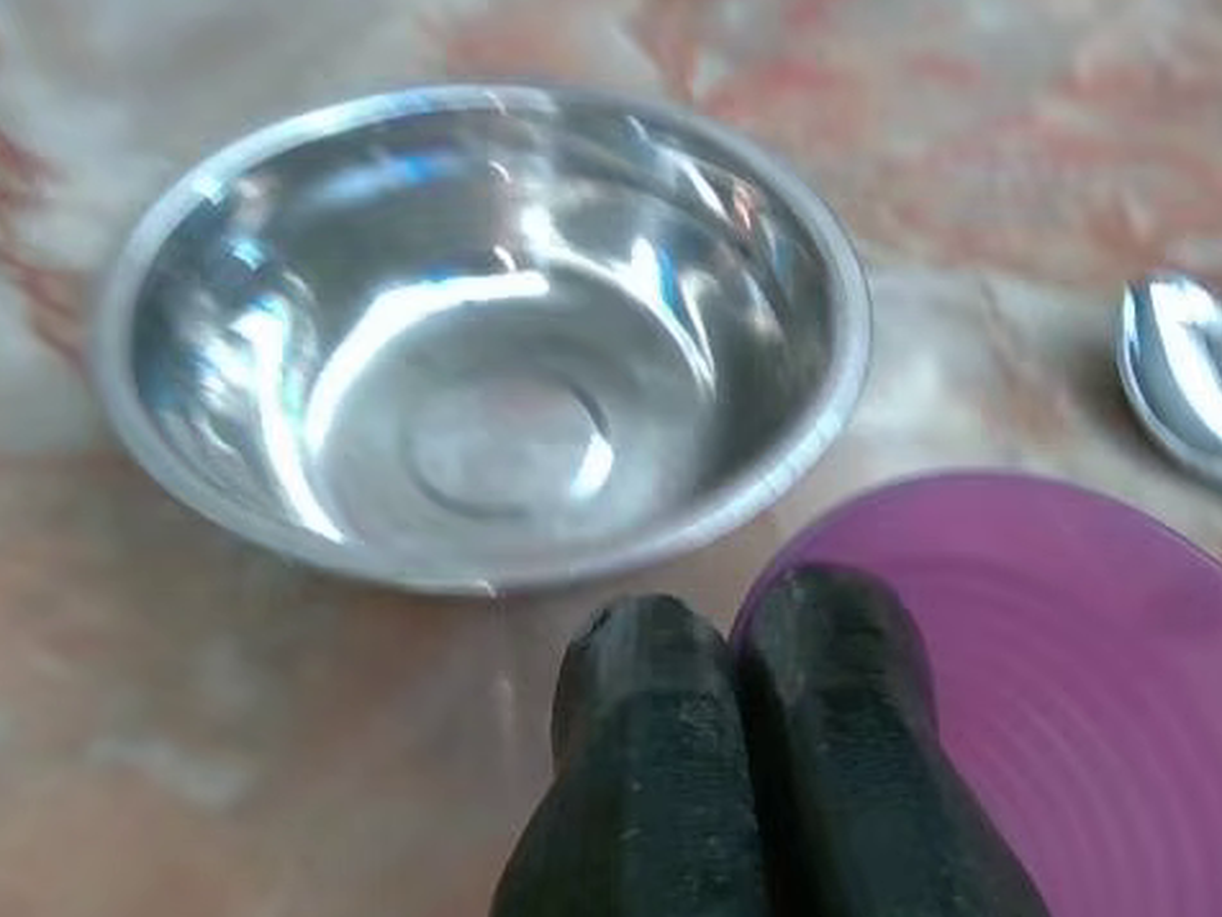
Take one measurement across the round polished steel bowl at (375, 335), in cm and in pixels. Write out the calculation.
Real size ≈ 14.4 cm
Edge pixels: (94, 324), (869, 355)
Size in the image = √((869 − 94)² + (355 − 324)²) = 776 px
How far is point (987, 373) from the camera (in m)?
0.27
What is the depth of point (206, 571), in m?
0.22
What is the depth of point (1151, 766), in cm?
13.5
